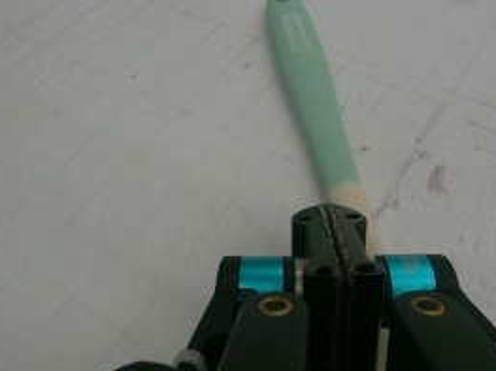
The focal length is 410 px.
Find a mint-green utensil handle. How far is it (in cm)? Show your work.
Pixel: (304, 68)
Endpoints: (289, 97), (333, 84)
Apparent span = √((333 - 289)² + (97 - 84)²) = 46 px
True span ≈ 1.7 cm
Distance = focal length · true span / apparent span = 410 · 1.7 / 46 = 15.2 cm
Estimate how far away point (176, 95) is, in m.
0.156
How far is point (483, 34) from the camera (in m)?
0.166
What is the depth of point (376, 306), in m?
0.077
